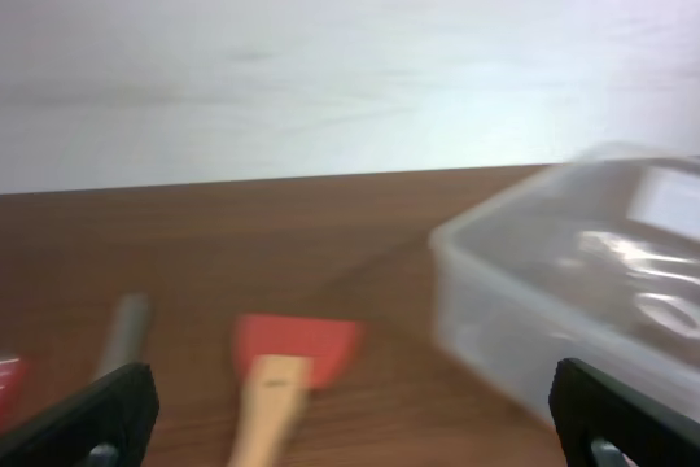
What about the orange blade, within 60 centimetres of the jaw tips?
yes
how far ahead of the gripper tips is the container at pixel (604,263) along its axis
(Unit: cm)
30.4 centimetres
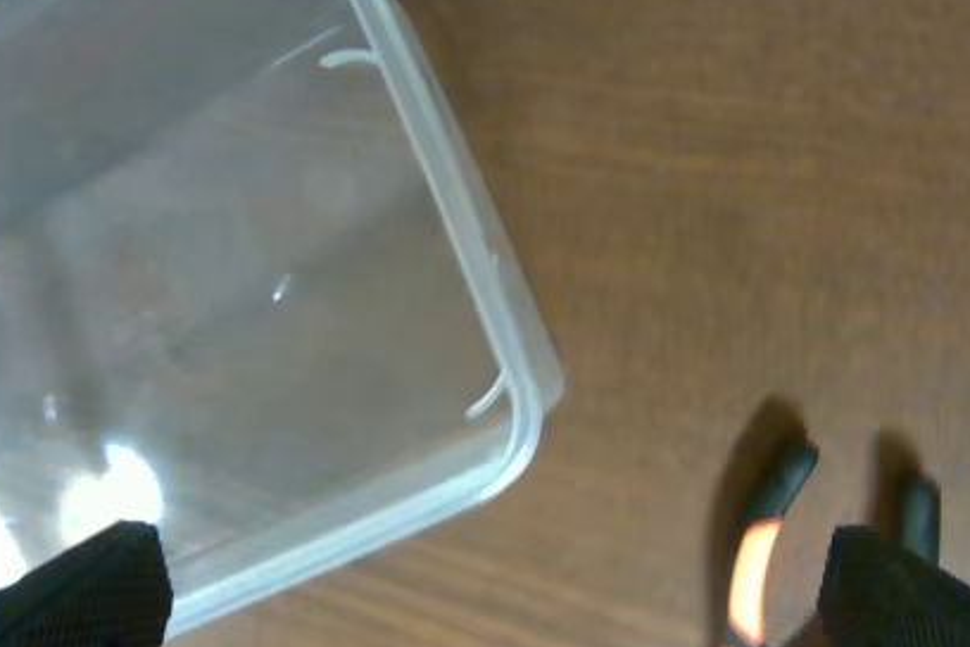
What about the container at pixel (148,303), within 40 centimetres of the jaw tips?
yes
